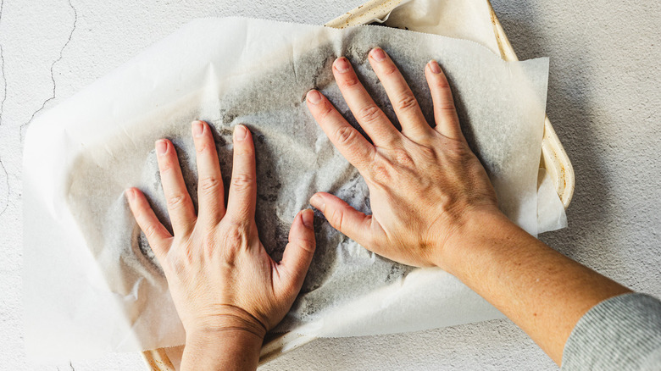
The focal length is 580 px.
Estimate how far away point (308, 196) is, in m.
0.447
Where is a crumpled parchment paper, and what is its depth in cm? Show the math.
Pixel: (291, 166)
Edge pixels: (28, 225), (541, 115)
Size in the image = √((541 − 28)² + (225 − 115)²) = 525 px
Physical size ≈ 40.0 cm
Distance from the camera = focal length × physical size ÷ size in the image = 580 × 40.0 ÷ 525 = 44.2 cm
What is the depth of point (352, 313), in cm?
44.2
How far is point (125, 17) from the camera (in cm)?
53.2
